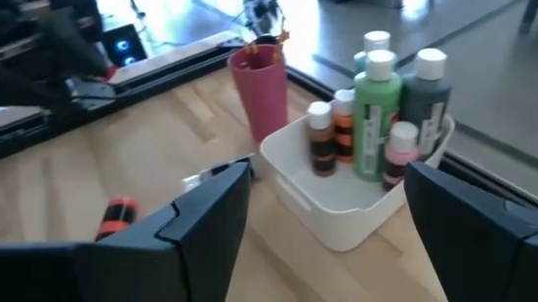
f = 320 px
When packing items in order from the camera's right side to its left side, would the gripper be packed before the large green bottle at 377,82? no
Sweeping sideways from the photo's centre, which direction gets you to the edge without ever passing the large green bottle at 377,82, right or left? left
To drag the white cap at 431,58 away from the centre of the photo, which way should it be pulled, left or right? right
